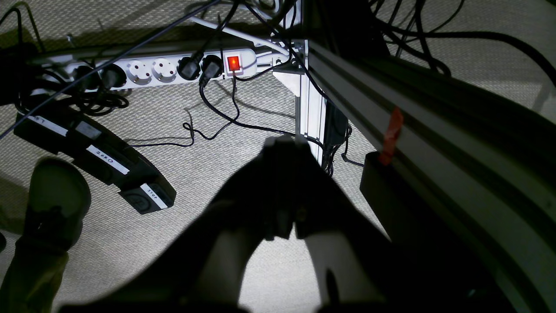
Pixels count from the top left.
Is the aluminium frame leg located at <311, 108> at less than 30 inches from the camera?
Yep.
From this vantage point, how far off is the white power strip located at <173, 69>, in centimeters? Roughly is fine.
Somewhere near 46 centimeters.
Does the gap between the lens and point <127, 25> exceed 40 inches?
Nope.
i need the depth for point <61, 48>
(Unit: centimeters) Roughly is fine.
The depth is 50 centimeters.
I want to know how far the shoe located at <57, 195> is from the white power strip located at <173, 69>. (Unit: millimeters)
I'd say 515 millimeters.
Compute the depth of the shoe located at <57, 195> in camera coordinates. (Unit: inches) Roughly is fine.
I'd say 25 inches.
